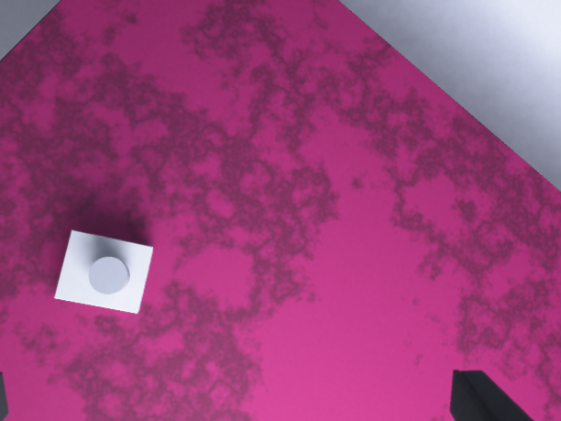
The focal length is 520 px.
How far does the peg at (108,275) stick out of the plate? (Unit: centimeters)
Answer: around 3 cm
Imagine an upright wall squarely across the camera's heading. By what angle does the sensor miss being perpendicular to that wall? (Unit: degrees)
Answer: around 16 degrees
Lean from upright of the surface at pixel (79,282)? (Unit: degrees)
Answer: around 90 degrees
